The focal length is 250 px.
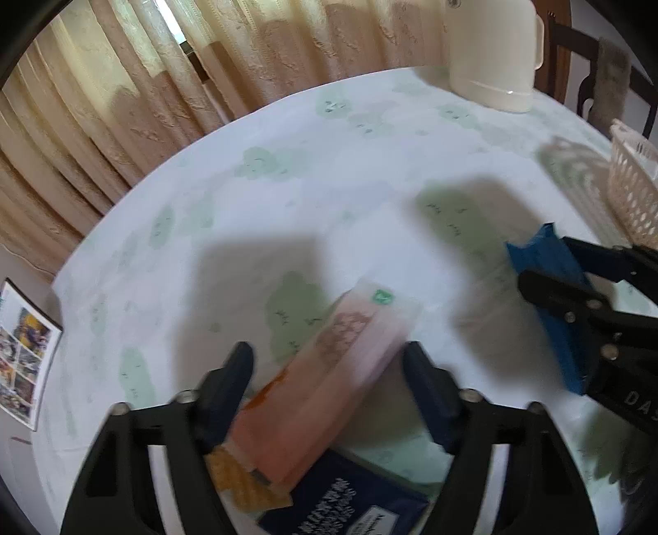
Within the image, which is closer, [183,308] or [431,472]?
[431,472]

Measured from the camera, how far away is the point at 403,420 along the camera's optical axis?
0.343 ft

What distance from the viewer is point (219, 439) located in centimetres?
6.8

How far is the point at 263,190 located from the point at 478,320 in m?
0.193

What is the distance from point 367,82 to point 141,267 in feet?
1.160

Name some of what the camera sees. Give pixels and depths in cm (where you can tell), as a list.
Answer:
- long pink-orange snack packet (329,371): 10.8 cm
- dark blue packet (350,502)

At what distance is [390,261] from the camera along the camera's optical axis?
0.147 meters

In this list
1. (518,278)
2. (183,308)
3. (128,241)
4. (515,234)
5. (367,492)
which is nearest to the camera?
(367,492)

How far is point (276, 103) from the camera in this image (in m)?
0.247

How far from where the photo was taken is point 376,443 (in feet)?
0.335

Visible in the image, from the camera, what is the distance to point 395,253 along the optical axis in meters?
0.148

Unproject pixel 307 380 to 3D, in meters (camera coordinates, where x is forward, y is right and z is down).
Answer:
(0.107, -0.009, 0.045)

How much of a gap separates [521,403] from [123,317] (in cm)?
31.4

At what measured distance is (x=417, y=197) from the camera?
16.5 cm

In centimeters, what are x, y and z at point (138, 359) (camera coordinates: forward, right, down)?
(15.8, -15.6, 6.6)

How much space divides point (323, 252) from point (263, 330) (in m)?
0.062

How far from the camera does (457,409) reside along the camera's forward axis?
0.066 meters

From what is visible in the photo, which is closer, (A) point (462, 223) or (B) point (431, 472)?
(B) point (431, 472)
